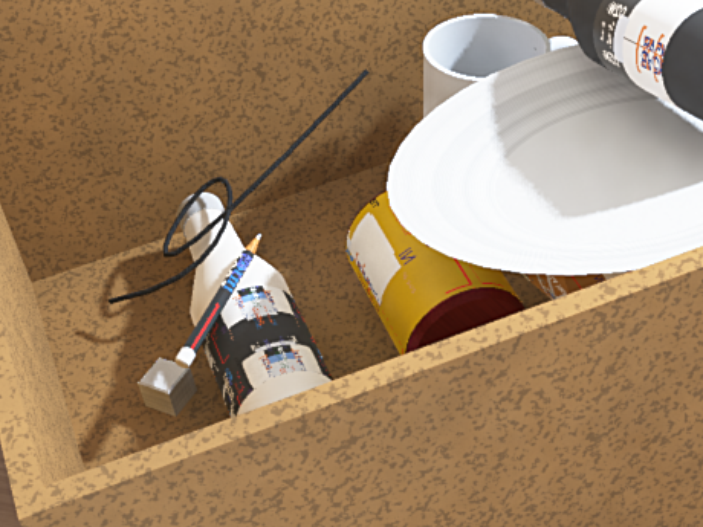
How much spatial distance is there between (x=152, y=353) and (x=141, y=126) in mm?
143

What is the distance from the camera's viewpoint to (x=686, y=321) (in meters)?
0.617

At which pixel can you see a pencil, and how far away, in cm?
[216,304], 84.9 cm

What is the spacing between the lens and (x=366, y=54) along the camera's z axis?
961 millimetres

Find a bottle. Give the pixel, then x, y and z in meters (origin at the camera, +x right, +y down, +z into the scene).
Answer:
[679,43], at (0.165, -0.111, 0.740)

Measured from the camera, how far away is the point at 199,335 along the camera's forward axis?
2.753 ft

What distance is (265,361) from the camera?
0.817 m

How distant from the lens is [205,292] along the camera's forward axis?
0.874 m

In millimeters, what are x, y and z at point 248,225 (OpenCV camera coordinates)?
(-69, -26, 996)

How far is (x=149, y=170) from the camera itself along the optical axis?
96.1 centimetres

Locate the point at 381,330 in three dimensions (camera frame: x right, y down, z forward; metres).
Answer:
(0.018, 0.041, 0.906)

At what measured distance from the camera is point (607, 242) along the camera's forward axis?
0.723m

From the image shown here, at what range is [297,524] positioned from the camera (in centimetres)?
61.2

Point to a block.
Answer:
(167, 387)

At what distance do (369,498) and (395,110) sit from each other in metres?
0.430
